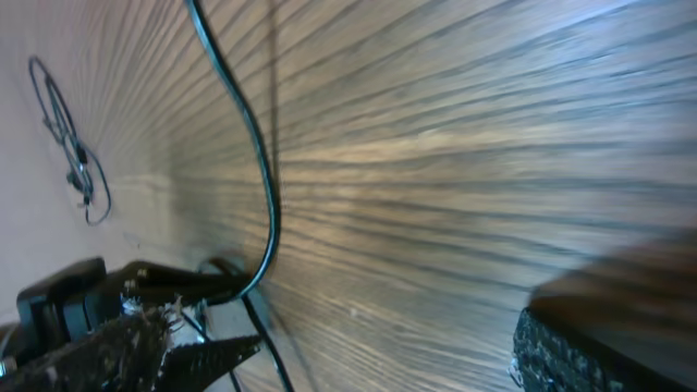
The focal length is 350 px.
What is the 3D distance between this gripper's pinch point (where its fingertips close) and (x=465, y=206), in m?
0.047

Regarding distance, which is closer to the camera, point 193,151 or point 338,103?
point 338,103

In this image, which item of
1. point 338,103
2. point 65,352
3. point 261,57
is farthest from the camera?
point 261,57

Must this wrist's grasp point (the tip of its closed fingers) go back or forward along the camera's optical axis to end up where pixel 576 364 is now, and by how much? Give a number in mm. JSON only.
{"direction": "back", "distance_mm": 22}

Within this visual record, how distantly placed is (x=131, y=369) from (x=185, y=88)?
163 mm

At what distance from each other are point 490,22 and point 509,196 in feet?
0.138

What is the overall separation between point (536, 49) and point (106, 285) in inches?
8.32

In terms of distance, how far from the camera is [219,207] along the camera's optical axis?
0.219 metres

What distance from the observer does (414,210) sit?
0.113 m

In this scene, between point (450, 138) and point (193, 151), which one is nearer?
point (450, 138)

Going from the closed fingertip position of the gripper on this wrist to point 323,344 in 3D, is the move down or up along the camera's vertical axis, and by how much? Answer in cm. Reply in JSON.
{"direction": "down", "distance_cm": 4.3}

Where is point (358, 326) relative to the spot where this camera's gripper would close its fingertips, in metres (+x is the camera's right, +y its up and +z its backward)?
(0.006, -0.023, -0.061)

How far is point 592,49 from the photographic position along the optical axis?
69mm

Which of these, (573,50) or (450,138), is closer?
(573,50)

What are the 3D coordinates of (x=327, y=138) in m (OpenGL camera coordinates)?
(-0.007, 0.020, -0.131)

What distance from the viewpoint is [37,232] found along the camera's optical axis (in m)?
0.822

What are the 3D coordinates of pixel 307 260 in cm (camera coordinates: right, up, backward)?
(-1.8, -3.2, -16.7)

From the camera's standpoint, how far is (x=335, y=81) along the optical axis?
4.68 inches

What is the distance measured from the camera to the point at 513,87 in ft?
0.267

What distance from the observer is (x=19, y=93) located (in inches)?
31.16

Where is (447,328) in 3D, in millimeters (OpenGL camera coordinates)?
(34, -46, -119)

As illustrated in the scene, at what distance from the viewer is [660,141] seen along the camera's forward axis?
0.066 m

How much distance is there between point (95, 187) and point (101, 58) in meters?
0.288

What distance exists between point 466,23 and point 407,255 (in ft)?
0.238

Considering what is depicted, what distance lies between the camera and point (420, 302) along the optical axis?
12.4 centimetres

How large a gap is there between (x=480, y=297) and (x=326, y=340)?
0.100 meters

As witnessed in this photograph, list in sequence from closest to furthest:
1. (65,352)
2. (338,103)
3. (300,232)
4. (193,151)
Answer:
(65,352), (338,103), (300,232), (193,151)
